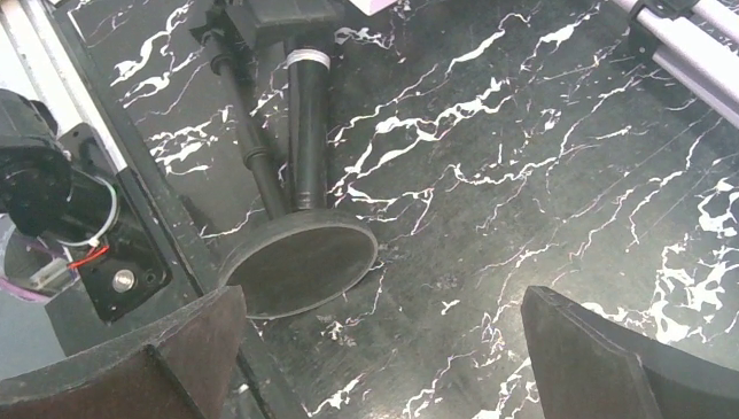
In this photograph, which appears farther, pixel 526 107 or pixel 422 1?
pixel 422 1

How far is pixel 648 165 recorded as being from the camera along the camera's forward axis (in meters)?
0.364

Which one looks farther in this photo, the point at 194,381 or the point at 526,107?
the point at 526,107

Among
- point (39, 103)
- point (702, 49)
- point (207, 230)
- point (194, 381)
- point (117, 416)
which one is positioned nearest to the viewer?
point (117, 416)

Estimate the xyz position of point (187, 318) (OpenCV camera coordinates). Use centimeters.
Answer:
(-4.1, 2.5, 11.2)

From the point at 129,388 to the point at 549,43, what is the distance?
418 millimetres

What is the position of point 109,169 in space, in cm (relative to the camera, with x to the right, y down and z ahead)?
(-24.2, -3.7, 47.4)

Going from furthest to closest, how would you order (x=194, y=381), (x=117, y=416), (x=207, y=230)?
(x=207, y=230) > (x=194, y=381) > (x=117, y=416)

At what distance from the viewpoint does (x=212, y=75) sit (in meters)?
0.486

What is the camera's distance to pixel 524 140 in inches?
15.45

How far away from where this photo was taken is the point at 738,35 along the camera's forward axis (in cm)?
33.4

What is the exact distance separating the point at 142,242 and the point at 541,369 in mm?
392

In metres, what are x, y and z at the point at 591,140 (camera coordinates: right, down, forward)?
(0.172, -0.053, 0.380)

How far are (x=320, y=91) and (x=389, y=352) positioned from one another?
21.9 cm

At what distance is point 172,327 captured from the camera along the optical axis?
0.349 ft

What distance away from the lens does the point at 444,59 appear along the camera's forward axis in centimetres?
43.3

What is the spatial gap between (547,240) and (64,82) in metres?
0.503

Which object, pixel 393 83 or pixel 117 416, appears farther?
pixel 393 83

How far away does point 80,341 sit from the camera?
0.423 meters

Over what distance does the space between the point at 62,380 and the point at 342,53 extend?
1.371 ft

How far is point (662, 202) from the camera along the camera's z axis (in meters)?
0.353

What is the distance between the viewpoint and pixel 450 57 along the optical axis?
1.417ft

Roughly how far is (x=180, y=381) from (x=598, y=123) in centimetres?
36.9
